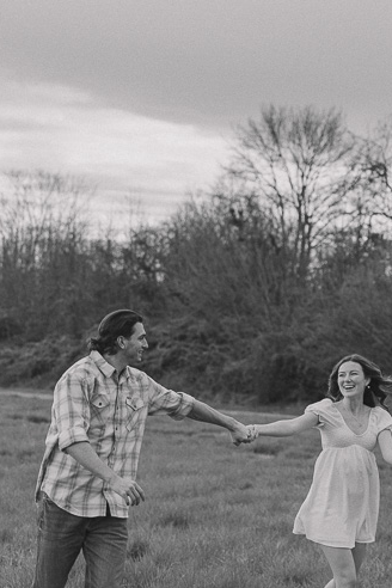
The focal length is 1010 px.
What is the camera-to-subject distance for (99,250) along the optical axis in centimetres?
4129

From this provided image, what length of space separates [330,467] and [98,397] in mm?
1719

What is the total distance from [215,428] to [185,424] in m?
0.74

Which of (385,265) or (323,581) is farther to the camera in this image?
(385,265)

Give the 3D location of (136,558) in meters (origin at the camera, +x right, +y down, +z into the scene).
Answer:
(-0.48, 2.14, 8.34)

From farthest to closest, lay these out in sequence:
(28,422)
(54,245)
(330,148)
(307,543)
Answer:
(54,245), (330,148), (28,422), (307,543)

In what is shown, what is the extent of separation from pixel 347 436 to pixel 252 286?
82.8ft

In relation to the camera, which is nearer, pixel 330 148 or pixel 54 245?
pixel 330 148

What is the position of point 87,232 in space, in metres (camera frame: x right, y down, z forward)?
(-5.21, -2.98, 48.64)

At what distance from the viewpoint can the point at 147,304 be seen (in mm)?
37989

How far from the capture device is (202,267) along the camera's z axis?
111 feet

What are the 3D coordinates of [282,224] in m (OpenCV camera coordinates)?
(3.08, -2.48, 35.57)

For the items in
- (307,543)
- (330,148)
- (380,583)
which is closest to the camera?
(380,583)

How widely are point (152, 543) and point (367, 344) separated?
62.8 feet

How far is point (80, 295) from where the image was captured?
4048 centimetres

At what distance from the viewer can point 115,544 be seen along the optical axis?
548 centimetres

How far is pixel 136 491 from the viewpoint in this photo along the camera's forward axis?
5.18 meters

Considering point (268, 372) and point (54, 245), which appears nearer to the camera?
point (268, 372)

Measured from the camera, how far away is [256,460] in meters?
15.9

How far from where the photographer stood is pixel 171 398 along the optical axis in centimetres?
591

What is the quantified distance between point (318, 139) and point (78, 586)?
32.0 meters

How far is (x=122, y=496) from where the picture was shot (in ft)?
17.3

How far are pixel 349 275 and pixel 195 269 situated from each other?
6.80m
